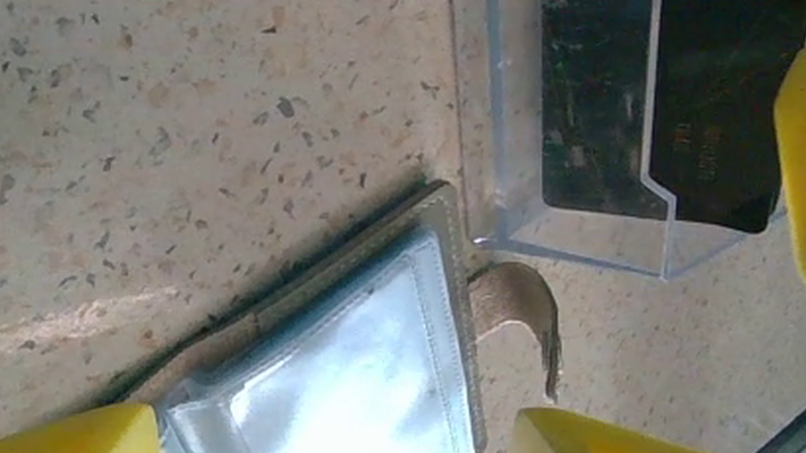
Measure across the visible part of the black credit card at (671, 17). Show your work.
Real span ~ 5.7 cm
Edges: (543, 1), (805, 34)
Span in pixels = sqrt((805 - 543)**2 + (34 - 1)**2) = 264 px
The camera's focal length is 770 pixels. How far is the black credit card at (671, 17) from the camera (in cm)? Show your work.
Depth = focal length * real span / span in pixels = 770 * 5.7 / 264 = 16.6 cm
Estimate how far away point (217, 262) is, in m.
0.153
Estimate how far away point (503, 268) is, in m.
0.219
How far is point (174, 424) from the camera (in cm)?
14.5
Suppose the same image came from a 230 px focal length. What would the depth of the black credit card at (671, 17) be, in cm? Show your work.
Depth = focal length * real span / span in pixels = 230 * 5.7 / 264 = 5.0 cm
